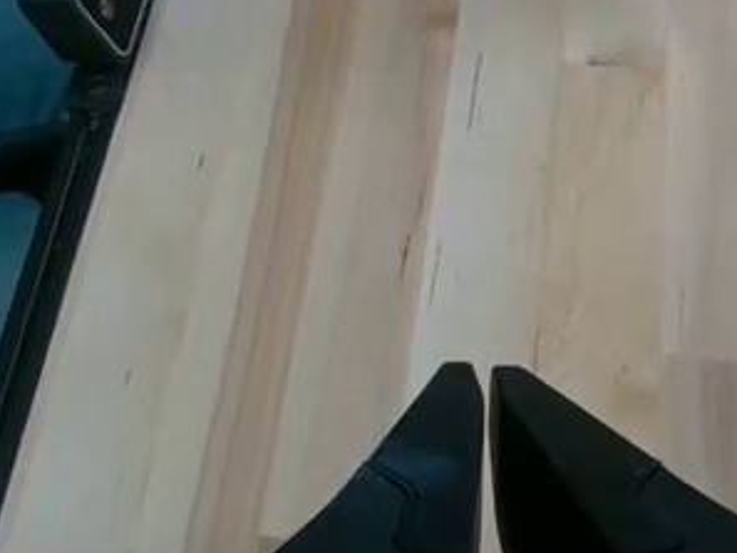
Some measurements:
**Question:** Identify whichever of pixel (8, 154) and pixel (609, 450) lies farther from the camera.
**Answer:** pixel (8, 154)

**Question:** How far does the camera sit from pixel (55, 95)? (in cm)
**Answer:** 64.3

**Question:** Give me the range from the camera to pixel (194, 226). (in cm)
**Answer:** 33.0

